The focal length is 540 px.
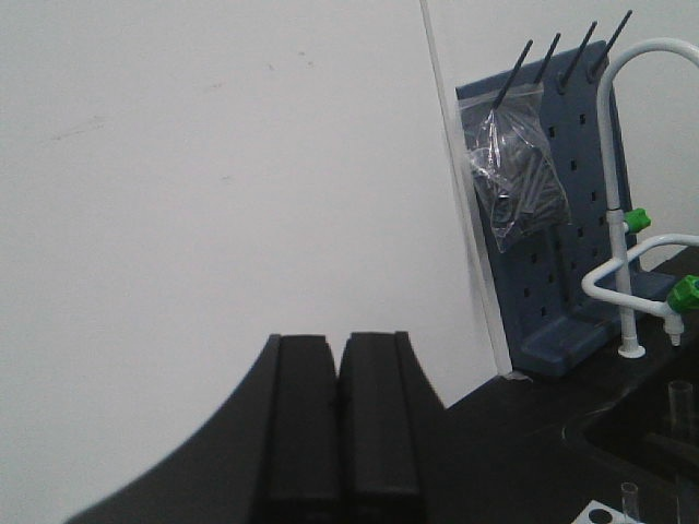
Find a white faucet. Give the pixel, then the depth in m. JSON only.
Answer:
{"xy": [617, 237], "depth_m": 0.948}

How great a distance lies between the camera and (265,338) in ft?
2.56

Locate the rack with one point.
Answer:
(599, 513)

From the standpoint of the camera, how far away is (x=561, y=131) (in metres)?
1.04

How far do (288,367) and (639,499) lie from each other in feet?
2.62

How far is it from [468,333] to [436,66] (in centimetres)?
48.8

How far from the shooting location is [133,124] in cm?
66.7

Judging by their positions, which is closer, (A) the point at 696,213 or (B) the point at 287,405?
(B) the point at 287,405

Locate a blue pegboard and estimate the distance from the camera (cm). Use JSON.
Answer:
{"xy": [545, 273], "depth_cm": 106.6}

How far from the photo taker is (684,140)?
4.285ft

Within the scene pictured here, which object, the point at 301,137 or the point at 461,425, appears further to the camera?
the point at 461,425

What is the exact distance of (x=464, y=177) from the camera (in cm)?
95.6

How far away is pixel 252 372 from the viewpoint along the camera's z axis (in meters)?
0.10

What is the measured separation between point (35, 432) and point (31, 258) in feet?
0.69

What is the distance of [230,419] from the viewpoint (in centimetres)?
8.7

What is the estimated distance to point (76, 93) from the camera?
631 millimetres

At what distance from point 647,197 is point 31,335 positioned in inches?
49.35

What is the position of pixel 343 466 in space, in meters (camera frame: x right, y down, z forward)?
(0.001, 0.034, 0.082)

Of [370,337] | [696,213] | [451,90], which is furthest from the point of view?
[696,213]

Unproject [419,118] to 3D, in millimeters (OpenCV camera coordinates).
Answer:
(139, -206, 904)
